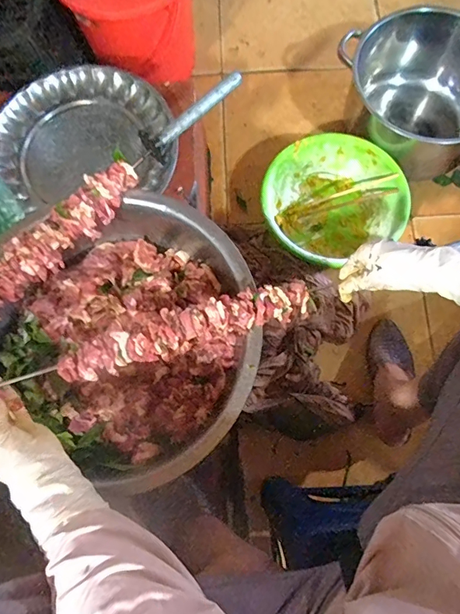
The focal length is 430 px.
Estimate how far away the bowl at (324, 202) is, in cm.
89.9
